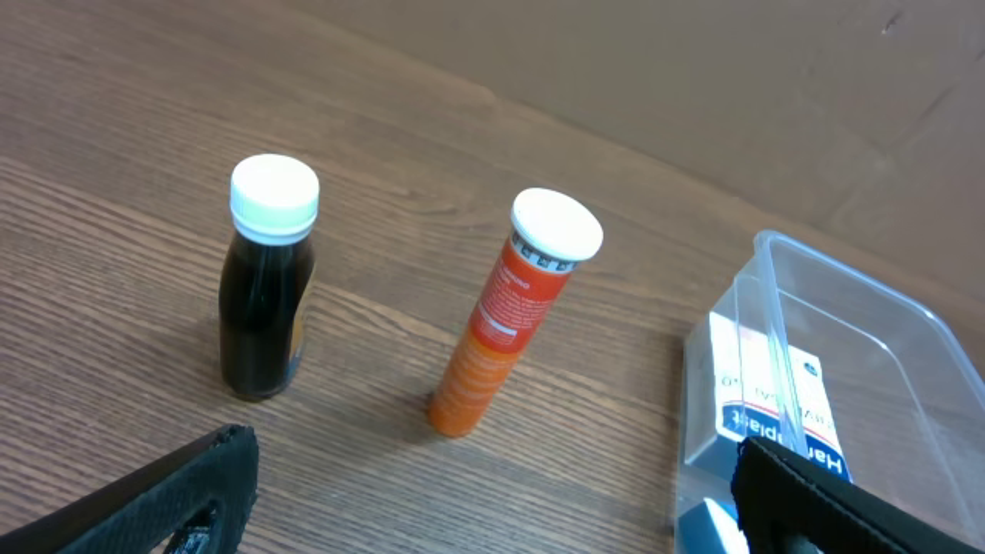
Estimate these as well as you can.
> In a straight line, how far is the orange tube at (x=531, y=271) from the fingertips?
84 mm
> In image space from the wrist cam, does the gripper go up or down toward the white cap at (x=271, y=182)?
Up
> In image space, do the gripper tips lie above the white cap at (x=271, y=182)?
No
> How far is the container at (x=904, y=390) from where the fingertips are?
340 mm
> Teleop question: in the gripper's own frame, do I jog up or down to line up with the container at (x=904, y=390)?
Down
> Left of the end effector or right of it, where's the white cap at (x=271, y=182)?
Left
